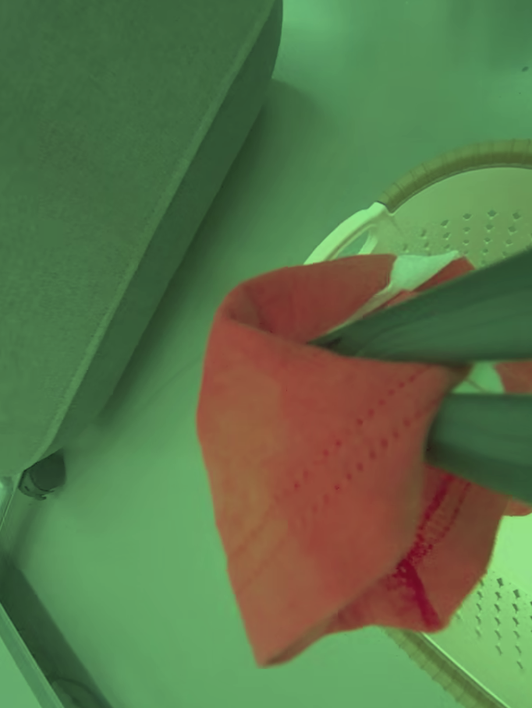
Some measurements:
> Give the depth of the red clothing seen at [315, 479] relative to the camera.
6.6 cm
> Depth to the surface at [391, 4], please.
38.4 cm
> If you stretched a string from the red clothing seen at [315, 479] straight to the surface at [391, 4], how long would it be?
50.6 cm
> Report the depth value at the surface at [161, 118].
28.8 cm
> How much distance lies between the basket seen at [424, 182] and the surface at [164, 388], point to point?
36.4 cm
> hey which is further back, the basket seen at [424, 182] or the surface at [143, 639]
The surface at [143, 639]
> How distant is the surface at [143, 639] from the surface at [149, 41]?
59.2 cm
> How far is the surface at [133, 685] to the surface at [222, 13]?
69.0 cm
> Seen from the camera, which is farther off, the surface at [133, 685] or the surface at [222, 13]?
The surface at [133, 685]
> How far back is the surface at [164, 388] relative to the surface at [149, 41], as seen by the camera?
21.7 cm
